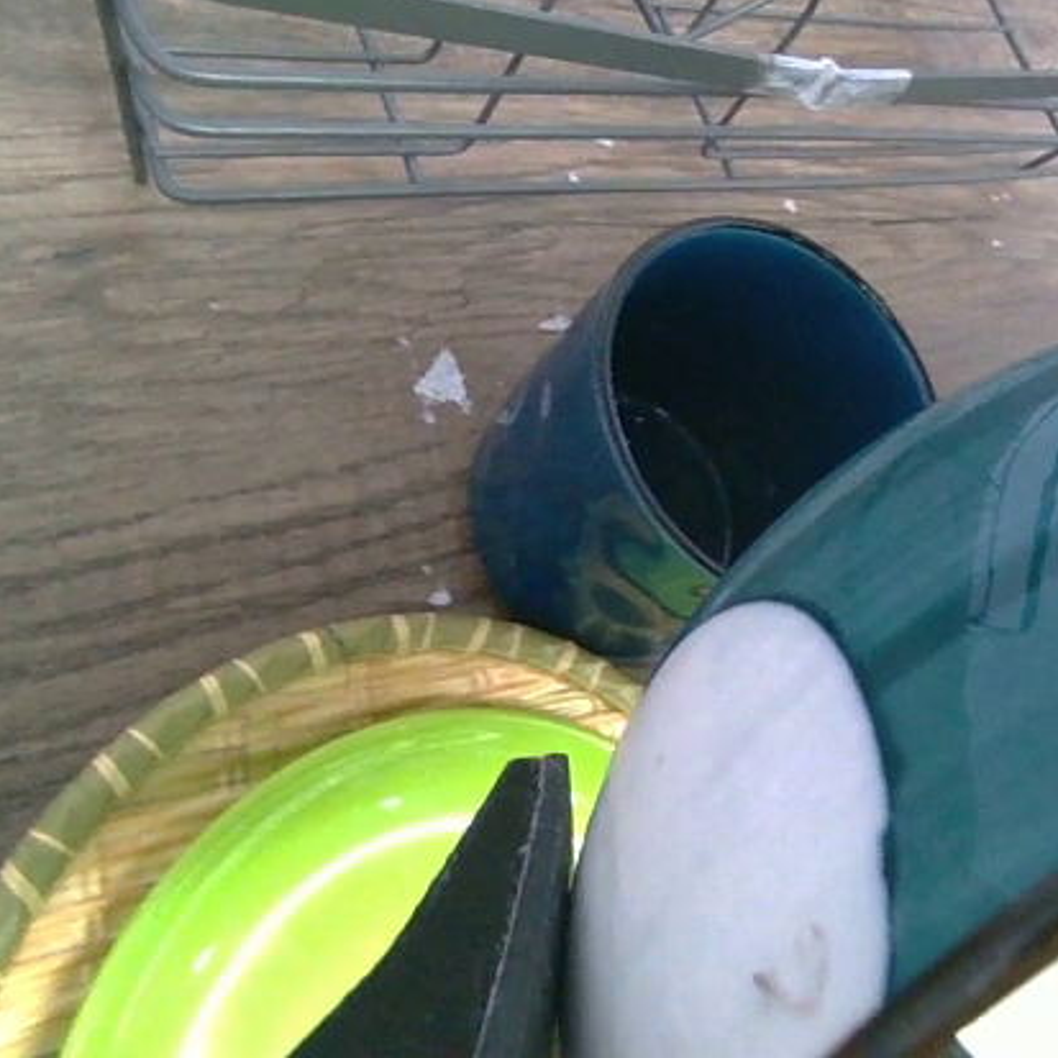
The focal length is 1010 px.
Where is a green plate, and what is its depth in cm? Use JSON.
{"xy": [293, 892], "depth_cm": 19.0}
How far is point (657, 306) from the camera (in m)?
0.240
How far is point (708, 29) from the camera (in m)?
0.365
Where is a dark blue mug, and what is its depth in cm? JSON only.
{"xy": [739, 359], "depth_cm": 26.1}
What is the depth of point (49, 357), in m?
0.224
